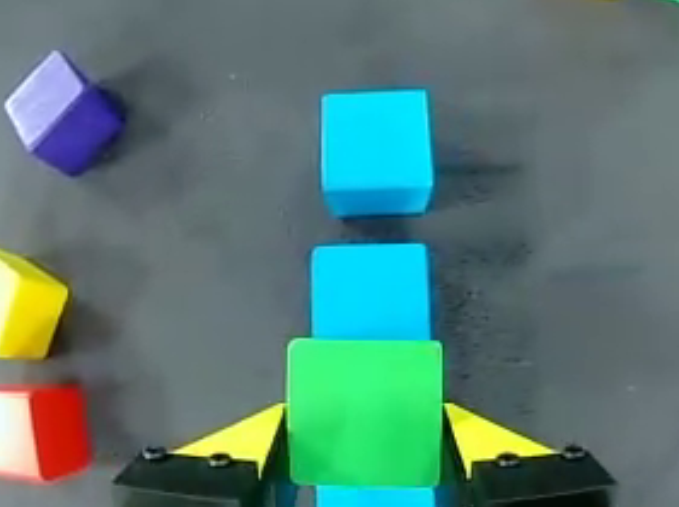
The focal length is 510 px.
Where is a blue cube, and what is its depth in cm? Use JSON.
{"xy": [375, 133], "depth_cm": 14.0}
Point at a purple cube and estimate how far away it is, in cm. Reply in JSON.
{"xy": [68, 121], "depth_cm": 14.9}
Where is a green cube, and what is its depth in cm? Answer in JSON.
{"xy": [363, 399], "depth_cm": 8.8}
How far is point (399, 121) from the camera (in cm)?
14.0
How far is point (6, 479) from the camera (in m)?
0.141
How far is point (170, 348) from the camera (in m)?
0.155
